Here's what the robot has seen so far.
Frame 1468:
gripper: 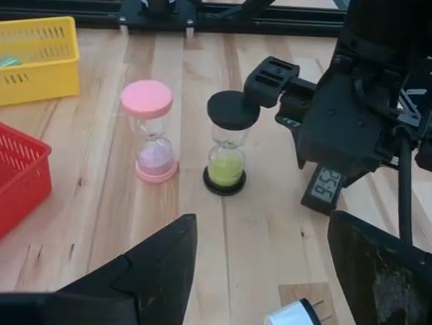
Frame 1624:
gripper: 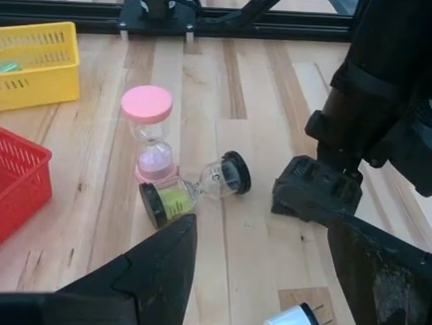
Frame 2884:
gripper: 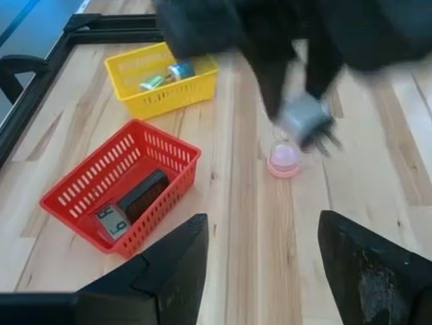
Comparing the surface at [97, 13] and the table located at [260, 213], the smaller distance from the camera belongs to the table located at [260, 213].
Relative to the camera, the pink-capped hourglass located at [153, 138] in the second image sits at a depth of 311mm.
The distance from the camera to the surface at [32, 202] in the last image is 429mm.
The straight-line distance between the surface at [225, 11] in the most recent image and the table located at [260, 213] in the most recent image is 269mm.
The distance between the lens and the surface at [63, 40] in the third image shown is 644mm.
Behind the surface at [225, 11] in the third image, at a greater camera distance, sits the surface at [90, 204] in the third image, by 246mm.
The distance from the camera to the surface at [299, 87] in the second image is 482mm.
